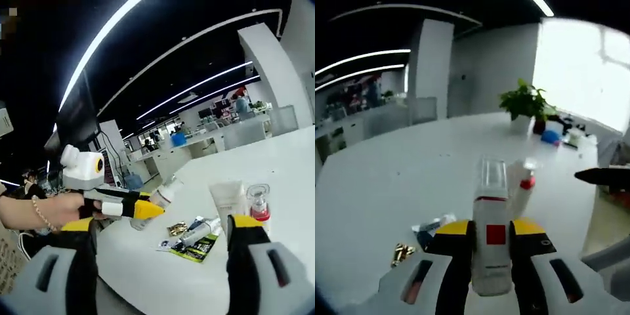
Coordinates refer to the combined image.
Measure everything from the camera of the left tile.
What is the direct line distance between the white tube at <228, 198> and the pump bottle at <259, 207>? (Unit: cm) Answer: 5.4 centimetres or so.
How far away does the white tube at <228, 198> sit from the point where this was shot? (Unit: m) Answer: Approximately 0.193 metres.
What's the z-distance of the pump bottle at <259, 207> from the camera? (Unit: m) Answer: 0.156 metres, roughly.
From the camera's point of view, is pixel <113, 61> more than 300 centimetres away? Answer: Nope.
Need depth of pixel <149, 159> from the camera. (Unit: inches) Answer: The camera is 162.1 inches from pixel <149, 159>.
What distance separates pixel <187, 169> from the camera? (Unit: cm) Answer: It's roughly 103.0 centimetres from the lens.
